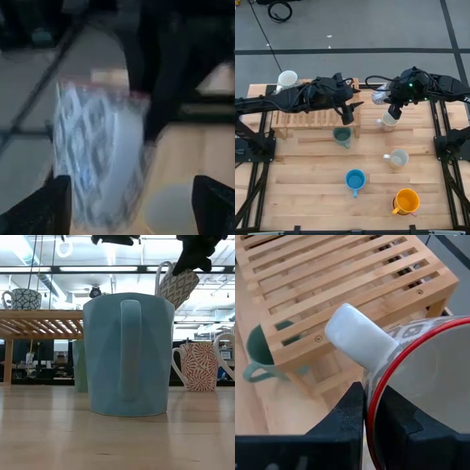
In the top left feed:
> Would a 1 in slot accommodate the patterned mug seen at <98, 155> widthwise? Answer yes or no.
No
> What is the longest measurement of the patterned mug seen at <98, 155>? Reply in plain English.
Taking its longest dimension, the patterned mug seen at <98, 155> measures about 4.2 in.
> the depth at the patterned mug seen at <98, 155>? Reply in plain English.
The patterned mug seen at <98, 155> is at a depth of 8.5 in.
